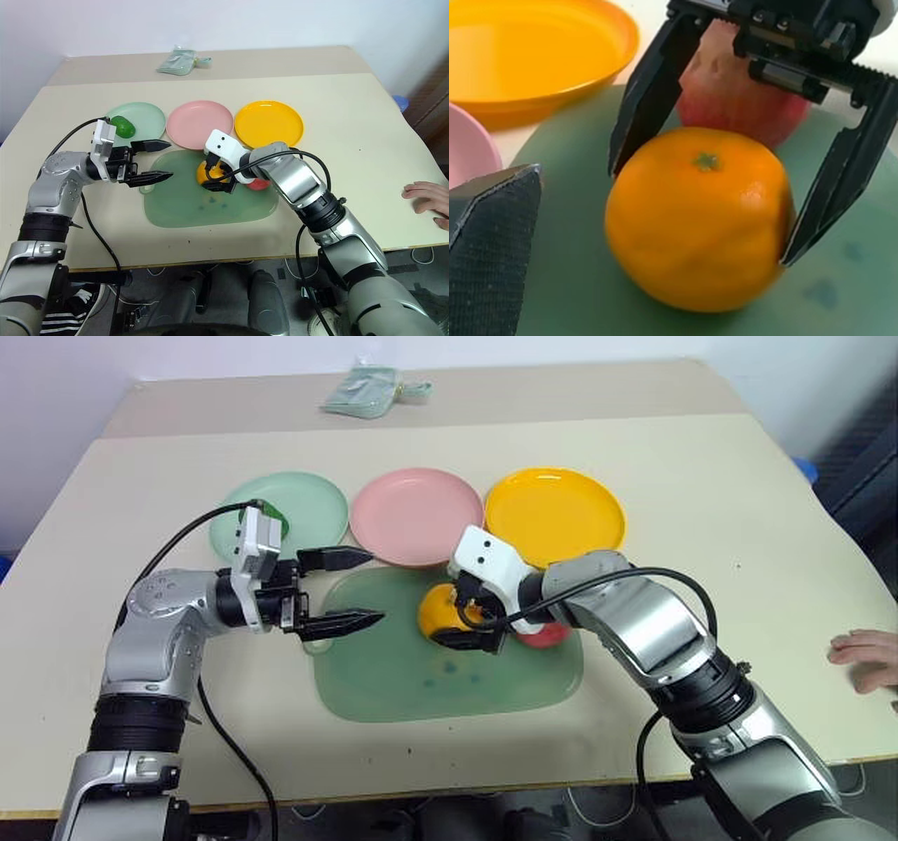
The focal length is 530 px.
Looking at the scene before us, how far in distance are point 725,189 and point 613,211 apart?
42 millimetres

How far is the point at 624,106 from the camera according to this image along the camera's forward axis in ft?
0.704

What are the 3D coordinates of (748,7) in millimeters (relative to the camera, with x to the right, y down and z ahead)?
(28, -60, 191)

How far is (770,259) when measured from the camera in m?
0.189

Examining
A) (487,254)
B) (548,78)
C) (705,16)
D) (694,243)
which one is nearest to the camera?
(487,254)

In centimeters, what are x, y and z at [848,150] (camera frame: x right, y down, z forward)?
(6.0, -0.6, 17.9)

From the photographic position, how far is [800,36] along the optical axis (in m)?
0.184

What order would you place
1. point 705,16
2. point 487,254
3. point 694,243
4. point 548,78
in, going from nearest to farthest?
1. point 487,254
2. point 694,243
3. point 705,16
4. point 548,78

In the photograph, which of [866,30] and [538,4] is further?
[538,4]

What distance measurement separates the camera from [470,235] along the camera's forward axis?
0.073 metres

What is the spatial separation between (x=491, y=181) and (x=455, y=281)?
22 mm

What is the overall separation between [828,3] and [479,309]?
0.154 meters

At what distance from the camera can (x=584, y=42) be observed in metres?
0.393

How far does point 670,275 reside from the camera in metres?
0.183

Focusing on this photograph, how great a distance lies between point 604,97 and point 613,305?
0.165 metres

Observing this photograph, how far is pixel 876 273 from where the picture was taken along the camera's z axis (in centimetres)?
22.2

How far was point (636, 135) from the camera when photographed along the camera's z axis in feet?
0.719

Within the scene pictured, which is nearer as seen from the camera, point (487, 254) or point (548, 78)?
point (487, 254)

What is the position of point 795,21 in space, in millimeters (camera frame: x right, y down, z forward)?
(43, -52, 183)

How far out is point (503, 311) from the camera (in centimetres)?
8.2

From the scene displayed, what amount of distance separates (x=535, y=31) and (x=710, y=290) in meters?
0.293

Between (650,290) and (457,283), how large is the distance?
12.8cm

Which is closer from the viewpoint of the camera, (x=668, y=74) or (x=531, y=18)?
(x=668, y=74)
